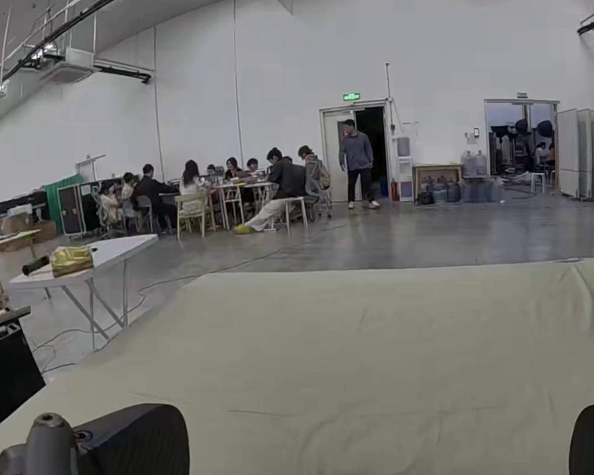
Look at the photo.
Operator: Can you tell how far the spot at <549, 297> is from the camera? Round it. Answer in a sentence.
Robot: From the lens, the spot at <549, 297> is about 87 cm away.
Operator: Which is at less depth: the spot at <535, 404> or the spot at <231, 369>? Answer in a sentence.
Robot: From the camera's viewpoint, the closer of the spot at <535, 404> and the spot at <231, 369> is the spot at <535, 404>.
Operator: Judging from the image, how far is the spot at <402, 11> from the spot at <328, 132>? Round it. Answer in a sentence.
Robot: The spot at <328, 132> lies at a distance from the spot at <402, 11> of about 312 cm.
